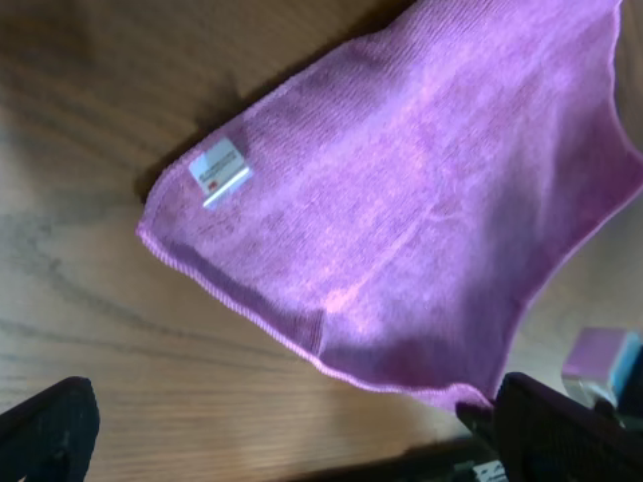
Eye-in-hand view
Check whether the white tag near 220,172 lies right of the TCP. Return a boolean.
Answer:
false
How far in the gripper's pointing direction does the white tag near 220,172 lie beyond the fingertips? Tell me briefly.
Answer:
It's 0.107 m.
What is the projected distance from the fingertips to the fleecy cloth near 442,158 along the approach direction? Tell me briefly.
Answer:
0.170 m or so.
I'm trying to aim at the fleecy cloth near 442,158 — tell me the sideways and up/down shift. Tell me briefly.
Answer:
The offset is 0.088 m right and 0.006 m up.
Teleop question: on the wrist feed, do I drive up or down to aim at the white tag near 220,172? Tell me briefly.
Answer:
Needs to go up.
